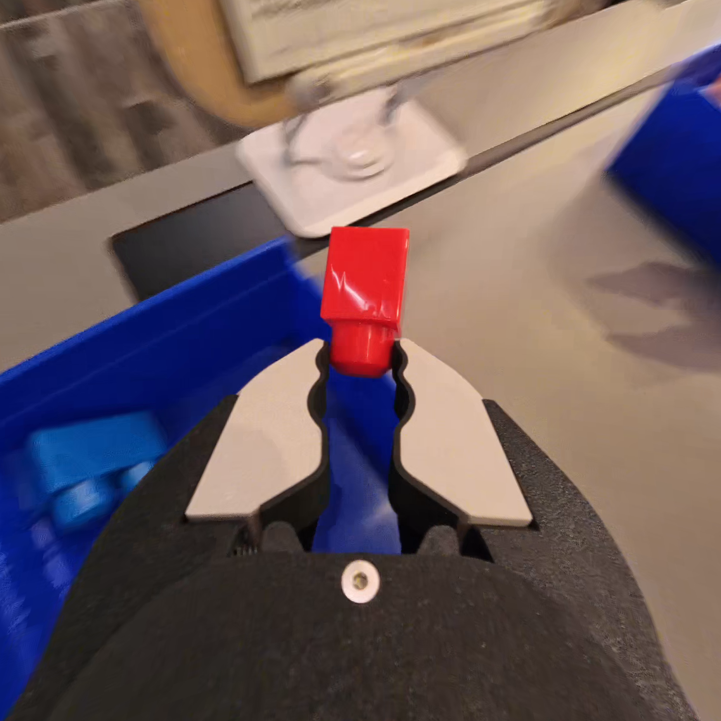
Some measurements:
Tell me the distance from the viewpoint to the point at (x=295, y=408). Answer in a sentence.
The estimated depth of the point at (x=295, y=408) from the camera is 0.09 m.

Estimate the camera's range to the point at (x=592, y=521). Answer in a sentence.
In this image, the depth of the point at (x=592, y=521) is roughly 0.06 m.

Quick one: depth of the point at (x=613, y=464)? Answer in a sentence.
Along the camera's viewing axis, the point at (x=613, y=464) is 0.27 m out.

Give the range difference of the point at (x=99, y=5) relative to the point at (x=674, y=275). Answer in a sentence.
Along the optical axis, the point at (x=99, y=5) is offset behind the point at (x=674, y=275) by 1.29 m.

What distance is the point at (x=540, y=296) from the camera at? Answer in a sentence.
The distance between the lens and the point at (x=540, y=296) is 0.32 m.

